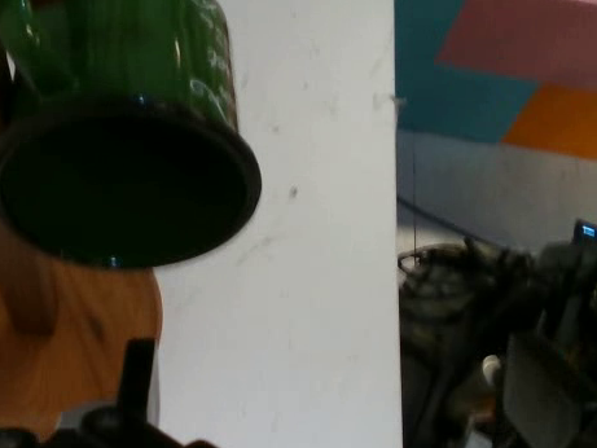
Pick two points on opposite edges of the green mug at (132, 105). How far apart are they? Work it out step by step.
Real span ≈ 6.9 cm
Edges: (14, 101), (234, 109)
Span in pixels = sqrt((234 - 14)^2 + (109 - 101)^2) = 220 px
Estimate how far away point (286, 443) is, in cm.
44.8
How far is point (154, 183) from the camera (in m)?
0.290
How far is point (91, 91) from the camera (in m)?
0.228
